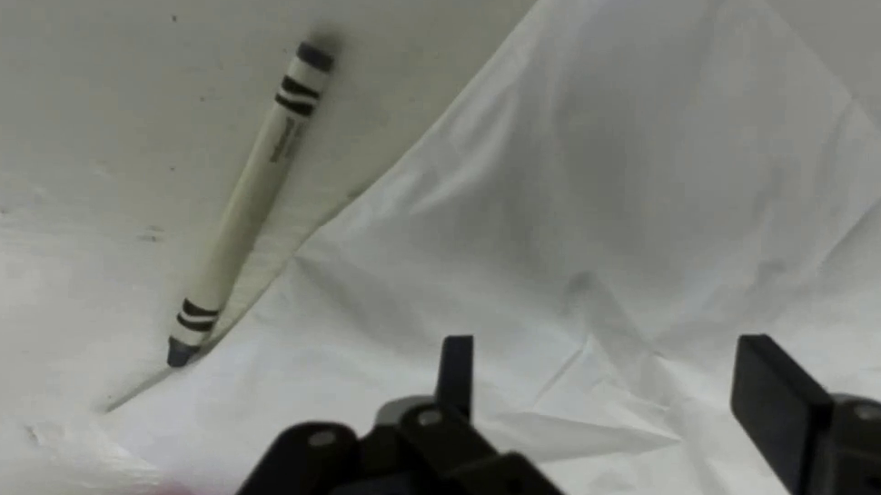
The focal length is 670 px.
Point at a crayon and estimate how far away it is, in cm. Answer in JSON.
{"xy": [249, 201], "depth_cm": 16.4}
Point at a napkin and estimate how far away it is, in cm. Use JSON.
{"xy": [627, 186], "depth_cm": 17.3}
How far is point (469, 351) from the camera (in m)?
0.15
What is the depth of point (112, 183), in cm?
16.2
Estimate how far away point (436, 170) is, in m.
0.17
